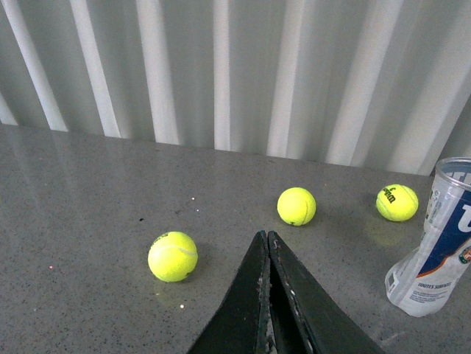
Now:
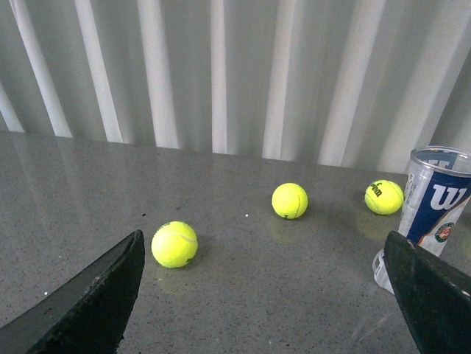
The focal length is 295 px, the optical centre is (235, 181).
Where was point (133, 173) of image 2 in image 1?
[131, 172]
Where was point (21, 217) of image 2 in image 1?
[12, 221]
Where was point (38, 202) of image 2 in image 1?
[30, 204]
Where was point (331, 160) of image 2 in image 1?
[340, 158]
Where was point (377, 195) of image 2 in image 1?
[391, 201]
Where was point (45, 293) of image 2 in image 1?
[34, 309]
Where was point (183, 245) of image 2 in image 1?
[182, 259]
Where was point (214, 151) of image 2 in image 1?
[216, 148]
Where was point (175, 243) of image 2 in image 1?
[173, 257]
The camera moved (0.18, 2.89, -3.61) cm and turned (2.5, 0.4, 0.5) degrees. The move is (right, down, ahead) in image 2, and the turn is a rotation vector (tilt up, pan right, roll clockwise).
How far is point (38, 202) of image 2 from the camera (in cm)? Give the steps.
Same point in image 1: (30, 204)
Lens distortion: small
Without the rotation = (30, 204) rotated by (-2.5, -0.4, -0.5) degrees = (26, 219)
Parallax in y = 219 - 202 = 17 px
Pixels from centre = 219 - 181 = 38 px
Depth = (focal length * move down - pixels from centre * move ahead) / parallax = (295 * 2.89 - 38 * (-3.61)) / 17 = (852.55 - (-137.18)) / 17 = 989.73 / 17 = 58.2 cm
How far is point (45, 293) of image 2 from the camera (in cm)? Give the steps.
Same point in image 1: (34, 309)
Lens distortion: small
Without the rotation = (34, 309) rotated by (-2.5, -0.4, -0.5) degrees = (28, 327)
Parallax in y = 327 - 293 = 34 px
Pixels from centre = 327 - 181 = 146 px
Depth = (focal length * move down - pixels from centre * move ahead) / parallax = (295 * 2.89 - 146 * (-3.61)) / 34 = (852.55 - (-527.06)) / 34 = 1379.61 / 34 = 40.6 cm
